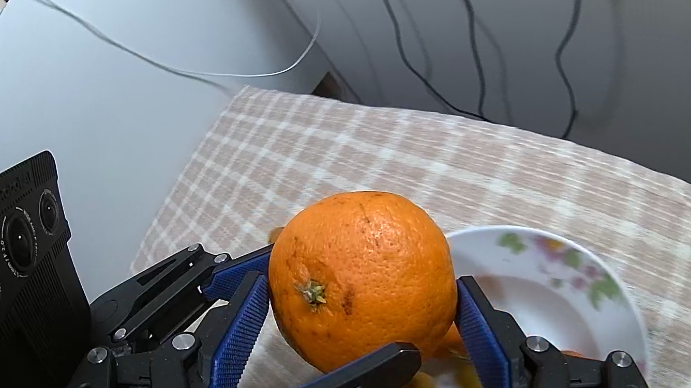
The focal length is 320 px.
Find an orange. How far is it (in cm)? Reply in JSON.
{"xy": [361, 275], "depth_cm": 9.1}
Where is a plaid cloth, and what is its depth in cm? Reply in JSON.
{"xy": [477, 186], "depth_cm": 21.2}
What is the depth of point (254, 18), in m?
0.443
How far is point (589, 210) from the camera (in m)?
0.165
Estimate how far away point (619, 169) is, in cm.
16.4
